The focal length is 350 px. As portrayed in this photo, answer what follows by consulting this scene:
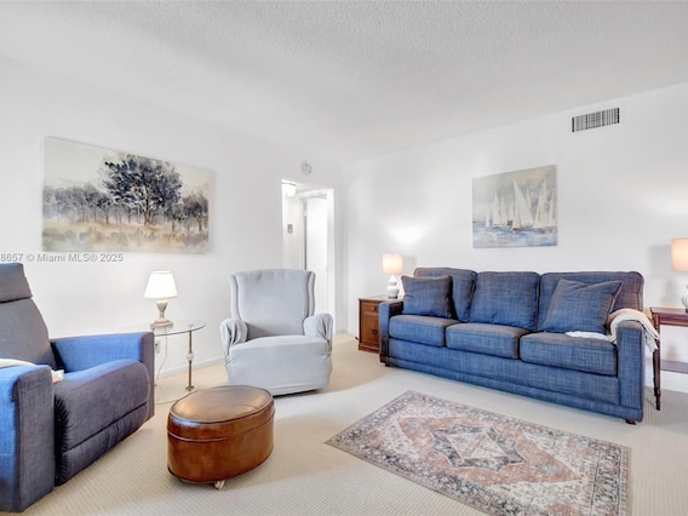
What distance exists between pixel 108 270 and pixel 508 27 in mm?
3474

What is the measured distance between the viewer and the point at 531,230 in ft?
11.7

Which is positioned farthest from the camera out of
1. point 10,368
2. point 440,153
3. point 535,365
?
point 440,153

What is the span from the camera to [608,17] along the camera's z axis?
2039 millimetres

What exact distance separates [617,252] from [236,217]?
3787mm

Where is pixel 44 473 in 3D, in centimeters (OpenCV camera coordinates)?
(-136, 98, 164)

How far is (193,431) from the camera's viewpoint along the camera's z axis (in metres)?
1.68

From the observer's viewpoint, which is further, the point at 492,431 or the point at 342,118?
the point at 342,118

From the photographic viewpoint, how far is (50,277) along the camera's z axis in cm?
273

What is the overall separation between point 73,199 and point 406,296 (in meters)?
3.05

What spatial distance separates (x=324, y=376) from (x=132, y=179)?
239 centimetres

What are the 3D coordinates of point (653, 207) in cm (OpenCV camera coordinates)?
(268, -44, 295)

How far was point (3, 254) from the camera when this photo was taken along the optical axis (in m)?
2.52

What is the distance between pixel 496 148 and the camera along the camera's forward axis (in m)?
3.83

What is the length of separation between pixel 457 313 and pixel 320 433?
6.36ft

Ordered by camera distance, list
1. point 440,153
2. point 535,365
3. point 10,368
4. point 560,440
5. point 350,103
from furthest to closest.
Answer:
point 440,153 > point 350,103 > point 535,365 > point 560,440 > point 10,368

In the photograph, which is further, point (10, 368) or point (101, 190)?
point (101, 190)

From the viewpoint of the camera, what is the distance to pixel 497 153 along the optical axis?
382 centimetres

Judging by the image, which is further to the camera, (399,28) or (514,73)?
(514,73)

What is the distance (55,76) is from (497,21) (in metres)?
3.19

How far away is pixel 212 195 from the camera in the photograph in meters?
3.74

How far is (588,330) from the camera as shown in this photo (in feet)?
8.53

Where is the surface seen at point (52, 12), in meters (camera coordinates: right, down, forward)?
(-1.67, -1.41, 2.08)
